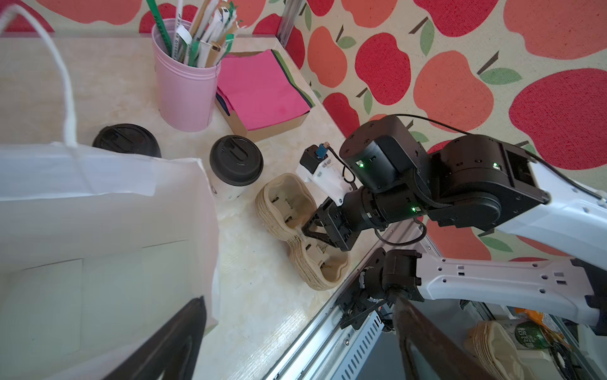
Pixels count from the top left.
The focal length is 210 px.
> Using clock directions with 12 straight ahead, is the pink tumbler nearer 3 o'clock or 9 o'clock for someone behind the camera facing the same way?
9 o'clock
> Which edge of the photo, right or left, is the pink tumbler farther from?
Right
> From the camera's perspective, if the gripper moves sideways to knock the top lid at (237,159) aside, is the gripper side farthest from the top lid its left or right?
Right
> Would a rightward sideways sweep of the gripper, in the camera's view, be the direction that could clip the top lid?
No
